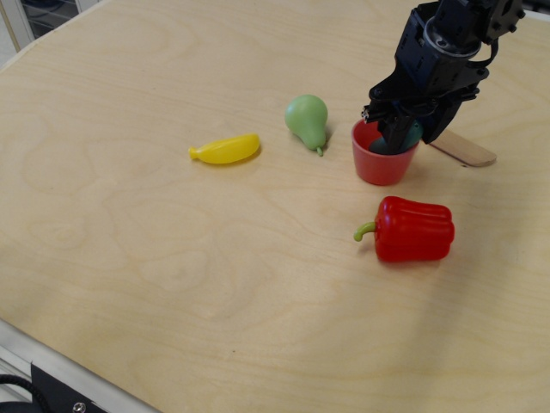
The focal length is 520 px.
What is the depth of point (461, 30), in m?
0.336
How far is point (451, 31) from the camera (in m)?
0.343
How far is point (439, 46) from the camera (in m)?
0.350
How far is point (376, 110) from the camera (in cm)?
39.8
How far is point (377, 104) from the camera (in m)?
0.390
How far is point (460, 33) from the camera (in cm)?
33.8
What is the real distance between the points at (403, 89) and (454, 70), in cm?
3.7
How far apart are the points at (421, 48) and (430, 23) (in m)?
0.018
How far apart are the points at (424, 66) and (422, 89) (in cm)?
1.7
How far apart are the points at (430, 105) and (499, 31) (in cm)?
8.4
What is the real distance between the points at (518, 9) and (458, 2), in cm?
4.0
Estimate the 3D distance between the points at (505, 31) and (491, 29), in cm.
2.2
